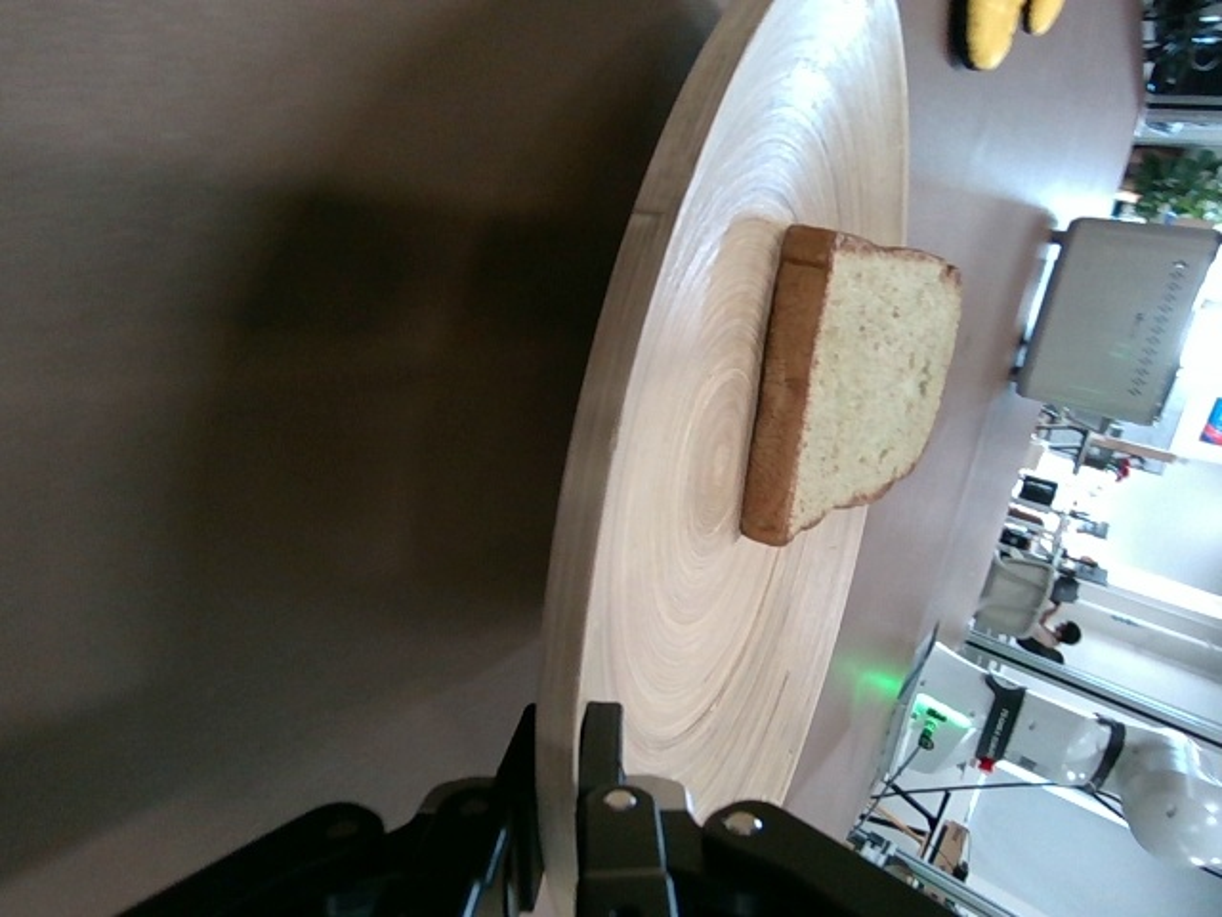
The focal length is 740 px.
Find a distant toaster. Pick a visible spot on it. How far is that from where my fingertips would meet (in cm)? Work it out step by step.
Where the fingertips would meet: at (570, 746), depth ≈ 16.4 cm
Distant toaster: at (1127, 316), depth ≈ 92.9 cm
Forward = object depth − fingertip depth = 92.9 − 16.4 = 76.5 cm
Right of the fingertips ≈ 65.8 cm
Down from the fingertips ≈ -25.4 cm
Straight-line distance = √(forward² + right² + down²) = √(76.5² + 65.8² + (-25.4)²) = 104.1 cm
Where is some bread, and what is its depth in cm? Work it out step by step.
Position in the image: (850, 383)
Edge pixels: (825, 515), (877, 245)
Apparent size = √((877 − 825)² + (515 − 245)²) = 275 px
True size ≈ 9.8 cm
Depth = focal length × true size / apparent size = 740 × 9.8 / 275 = 26.4 cm
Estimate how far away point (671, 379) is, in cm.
19.9
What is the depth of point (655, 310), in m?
0.12
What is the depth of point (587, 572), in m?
0.12
